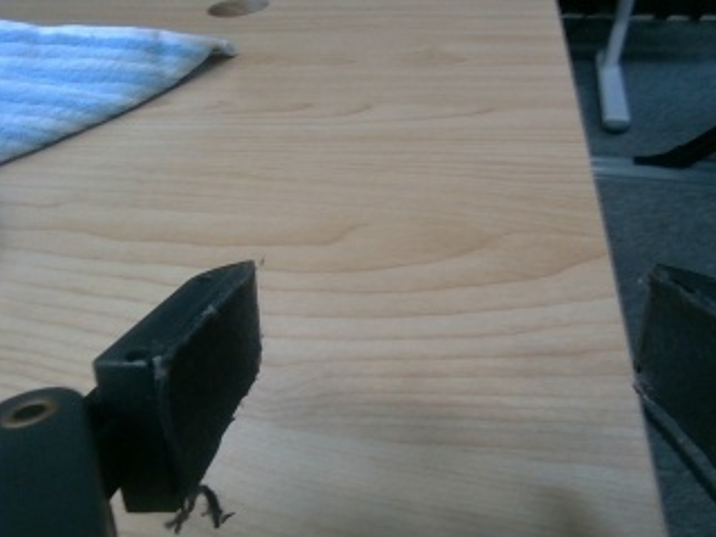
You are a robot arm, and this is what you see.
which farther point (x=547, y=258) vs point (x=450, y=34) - Point (x=450, y=34).
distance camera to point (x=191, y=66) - 12 inches.
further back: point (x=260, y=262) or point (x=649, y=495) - Point (x=260, y=262).
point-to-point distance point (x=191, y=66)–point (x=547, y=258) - 10 inches.
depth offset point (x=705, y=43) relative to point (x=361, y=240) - 52 inches.
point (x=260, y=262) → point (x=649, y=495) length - 6 inches.
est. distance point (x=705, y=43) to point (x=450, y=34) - 68 inches.
